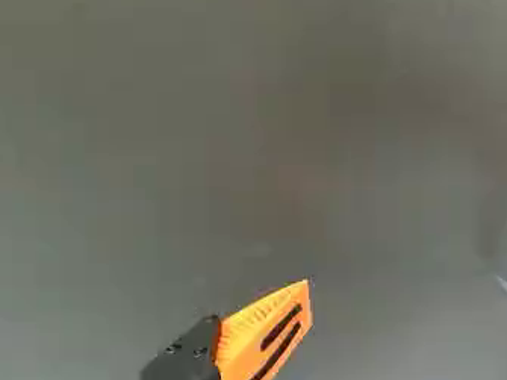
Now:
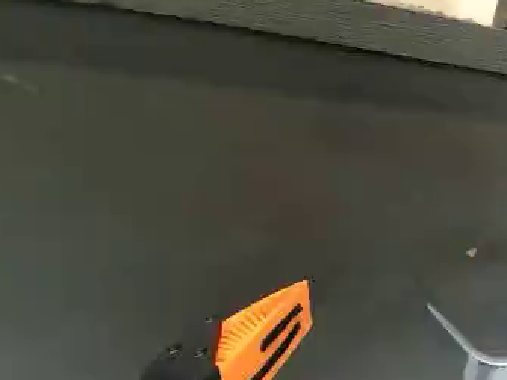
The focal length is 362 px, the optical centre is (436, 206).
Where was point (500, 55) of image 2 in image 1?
out of view
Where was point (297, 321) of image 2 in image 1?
on the gripper
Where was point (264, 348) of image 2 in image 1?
on the gripper
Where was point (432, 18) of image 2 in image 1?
out of view
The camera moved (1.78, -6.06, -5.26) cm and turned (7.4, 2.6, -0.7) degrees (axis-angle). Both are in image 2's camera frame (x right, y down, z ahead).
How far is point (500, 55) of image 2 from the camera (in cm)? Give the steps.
Same point in image 1: out of view, so can't triangulate
Depth ≈ 17.9 cm
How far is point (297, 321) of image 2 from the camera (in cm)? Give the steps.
Same point in image 1: it moves with the camera, so can't triangulate
Depth ≈ 17.8 cm
